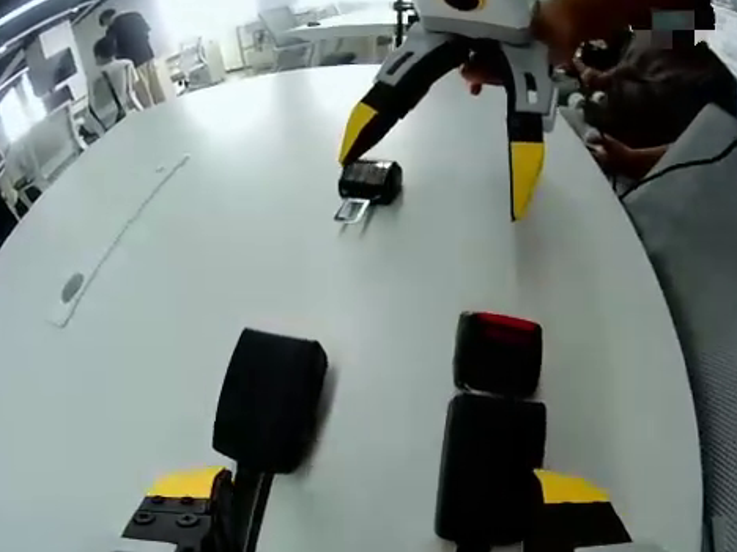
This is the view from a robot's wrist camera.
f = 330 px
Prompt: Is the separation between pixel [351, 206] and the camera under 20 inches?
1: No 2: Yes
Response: 2

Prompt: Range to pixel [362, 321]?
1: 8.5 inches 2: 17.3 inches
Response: 1

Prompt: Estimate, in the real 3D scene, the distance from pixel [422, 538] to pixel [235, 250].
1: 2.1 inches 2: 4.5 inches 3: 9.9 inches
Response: 3

